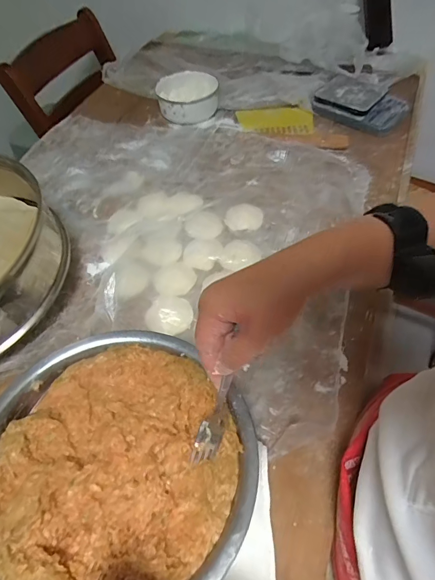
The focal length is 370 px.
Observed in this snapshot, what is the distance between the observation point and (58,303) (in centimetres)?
57.1

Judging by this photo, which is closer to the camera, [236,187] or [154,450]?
[154,450]

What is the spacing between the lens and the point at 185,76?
88.8cm

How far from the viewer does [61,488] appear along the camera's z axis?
0.331m

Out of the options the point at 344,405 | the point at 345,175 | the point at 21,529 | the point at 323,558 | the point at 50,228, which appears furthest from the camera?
the point at 345,175

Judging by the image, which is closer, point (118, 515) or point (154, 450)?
point (118, 515)

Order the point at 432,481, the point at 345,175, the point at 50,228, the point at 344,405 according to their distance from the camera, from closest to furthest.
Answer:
the point at 432,481
the point at 344,405
the point at 50,228
the point at 345,175

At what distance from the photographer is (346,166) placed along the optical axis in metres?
0.717

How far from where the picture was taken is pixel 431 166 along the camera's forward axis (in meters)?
1.435

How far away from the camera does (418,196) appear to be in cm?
125.2

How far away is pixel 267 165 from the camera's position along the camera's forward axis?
0.733 m

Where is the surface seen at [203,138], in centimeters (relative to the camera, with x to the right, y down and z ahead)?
(-3.1, -33.3, 81.2)

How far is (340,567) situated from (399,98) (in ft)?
2.892

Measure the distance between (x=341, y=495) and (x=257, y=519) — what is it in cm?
8.8

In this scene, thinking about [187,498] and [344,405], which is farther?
[344,405]

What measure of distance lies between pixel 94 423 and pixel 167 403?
0.247 feet

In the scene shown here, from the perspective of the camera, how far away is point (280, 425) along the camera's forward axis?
448 millimetres

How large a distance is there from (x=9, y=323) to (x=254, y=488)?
0.367 metres

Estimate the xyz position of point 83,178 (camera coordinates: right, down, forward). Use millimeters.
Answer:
(-270, -226, 749)

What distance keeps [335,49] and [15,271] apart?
0.966 metres

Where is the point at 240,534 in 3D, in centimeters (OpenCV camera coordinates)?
(1.9, 19.9, 30.1)

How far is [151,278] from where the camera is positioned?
0.580 meters

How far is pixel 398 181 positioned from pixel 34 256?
2.147 feet
